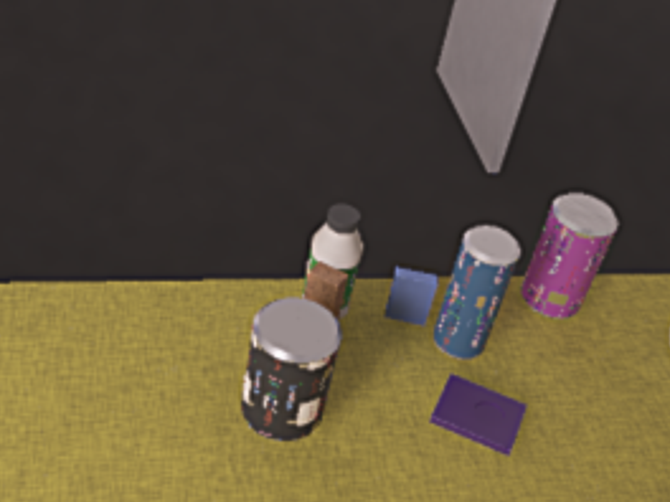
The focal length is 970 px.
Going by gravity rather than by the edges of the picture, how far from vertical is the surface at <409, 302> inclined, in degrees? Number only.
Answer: 0
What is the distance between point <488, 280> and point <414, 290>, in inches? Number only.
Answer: 4
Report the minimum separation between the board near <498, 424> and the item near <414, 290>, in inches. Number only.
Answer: 3
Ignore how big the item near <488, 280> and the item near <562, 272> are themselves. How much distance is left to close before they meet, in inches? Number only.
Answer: 3
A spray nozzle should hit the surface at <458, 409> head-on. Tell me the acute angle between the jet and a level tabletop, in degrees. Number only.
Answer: 89
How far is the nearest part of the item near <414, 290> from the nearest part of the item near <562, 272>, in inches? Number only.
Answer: 5
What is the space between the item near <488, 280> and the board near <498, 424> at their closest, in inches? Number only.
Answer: 1
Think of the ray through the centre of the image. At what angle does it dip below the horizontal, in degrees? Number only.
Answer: 40
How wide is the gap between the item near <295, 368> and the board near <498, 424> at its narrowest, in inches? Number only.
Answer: 4
